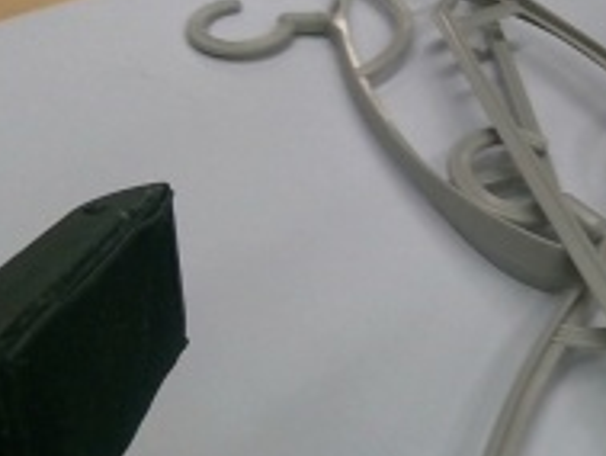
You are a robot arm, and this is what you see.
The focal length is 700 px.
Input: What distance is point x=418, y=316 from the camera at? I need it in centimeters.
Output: It's 28.0 cm away.
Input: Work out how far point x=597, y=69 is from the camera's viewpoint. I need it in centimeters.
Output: Close to 39.2 cm.
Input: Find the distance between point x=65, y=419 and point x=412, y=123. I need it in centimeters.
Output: Around 30.7 cm.
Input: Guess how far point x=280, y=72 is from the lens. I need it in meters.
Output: Approximately 0.394 m.
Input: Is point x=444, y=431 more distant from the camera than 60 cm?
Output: no
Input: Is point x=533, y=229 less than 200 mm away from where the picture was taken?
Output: no
